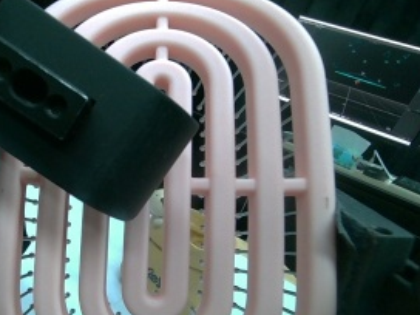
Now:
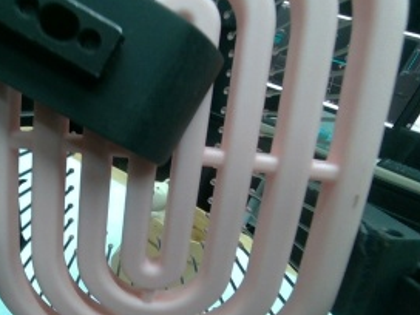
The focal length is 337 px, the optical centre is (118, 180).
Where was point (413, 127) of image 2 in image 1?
out of view
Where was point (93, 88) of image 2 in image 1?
moved
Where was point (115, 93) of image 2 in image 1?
moved
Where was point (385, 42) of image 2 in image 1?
moved
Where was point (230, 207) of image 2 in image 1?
moved
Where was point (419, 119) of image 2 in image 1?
out of view
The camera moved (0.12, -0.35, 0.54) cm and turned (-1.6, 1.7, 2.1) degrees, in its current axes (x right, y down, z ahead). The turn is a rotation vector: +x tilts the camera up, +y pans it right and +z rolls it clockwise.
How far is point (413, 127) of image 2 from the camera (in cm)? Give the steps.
In image 1: out of view, so can't triangulate
Depth: about 130.3 cm
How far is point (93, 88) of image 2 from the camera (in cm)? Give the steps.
In image 1: it moved, so can't triangulate
Depth: about 5.7 cm
